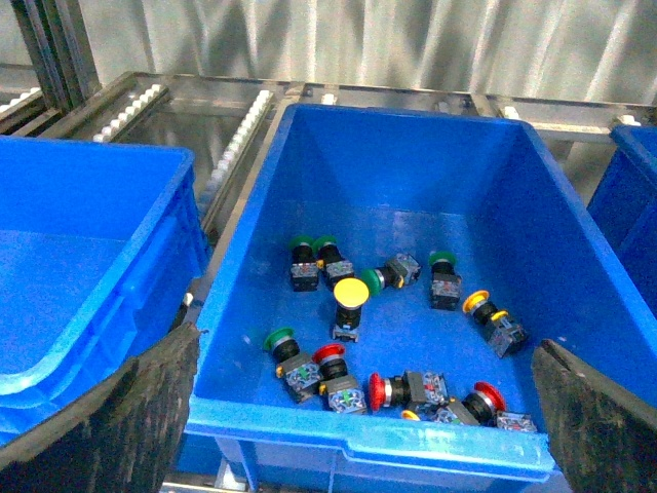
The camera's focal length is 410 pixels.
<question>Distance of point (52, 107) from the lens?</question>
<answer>95.8cm</answer>
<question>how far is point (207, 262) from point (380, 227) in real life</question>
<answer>30.3cm</answer>
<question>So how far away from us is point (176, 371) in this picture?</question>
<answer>8.6cm</answer>
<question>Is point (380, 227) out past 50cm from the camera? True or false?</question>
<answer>True</answer>
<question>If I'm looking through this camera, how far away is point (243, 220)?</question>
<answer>43.2cm</answer>
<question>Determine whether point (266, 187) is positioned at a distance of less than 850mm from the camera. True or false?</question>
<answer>True</answer>
